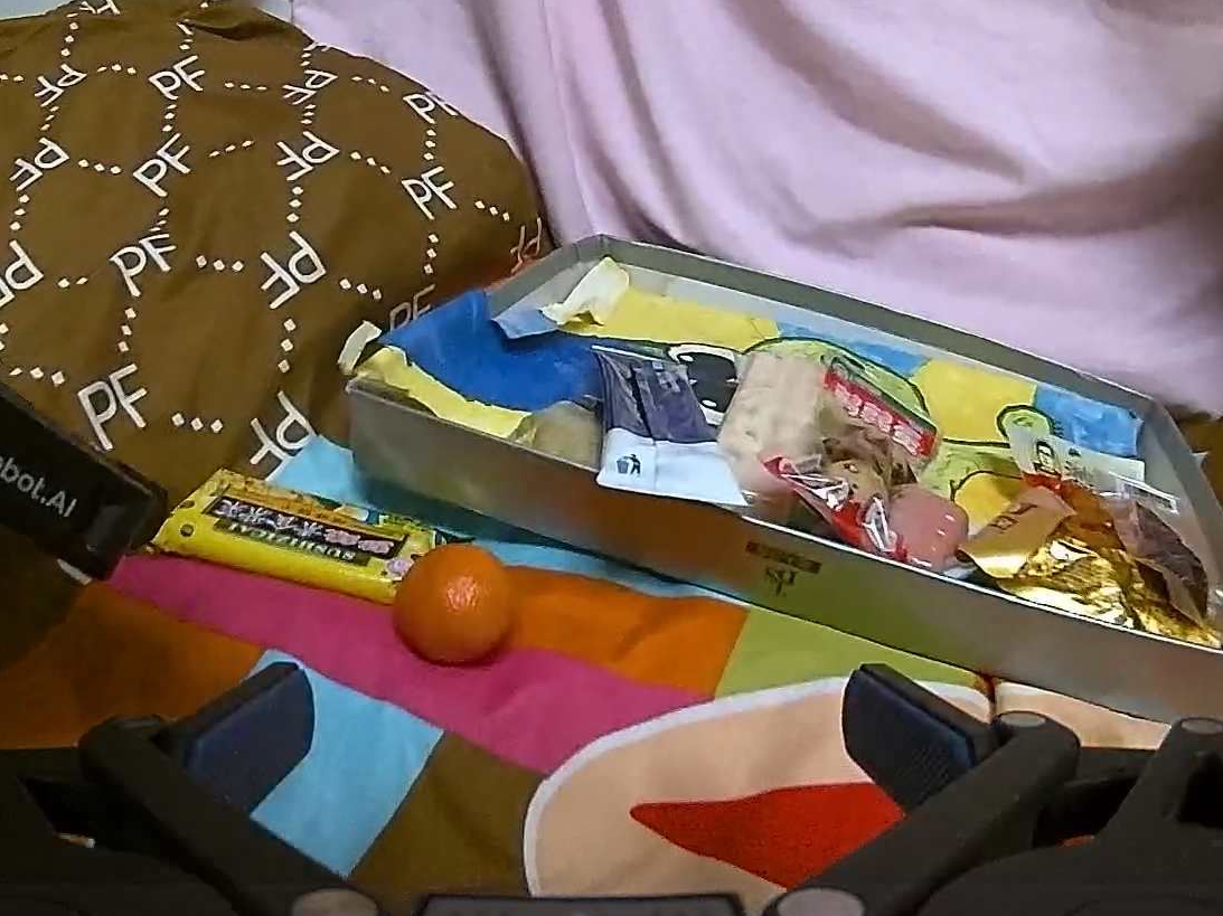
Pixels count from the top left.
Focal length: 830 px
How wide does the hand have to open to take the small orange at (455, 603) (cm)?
~3.6 centimeters
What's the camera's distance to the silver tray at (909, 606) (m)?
~0.242 meters
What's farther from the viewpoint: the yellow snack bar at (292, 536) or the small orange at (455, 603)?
the yellow snack bar
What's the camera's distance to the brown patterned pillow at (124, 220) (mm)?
~343 millimeters
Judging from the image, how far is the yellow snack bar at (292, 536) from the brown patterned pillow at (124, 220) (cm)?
~19.4 centimeters
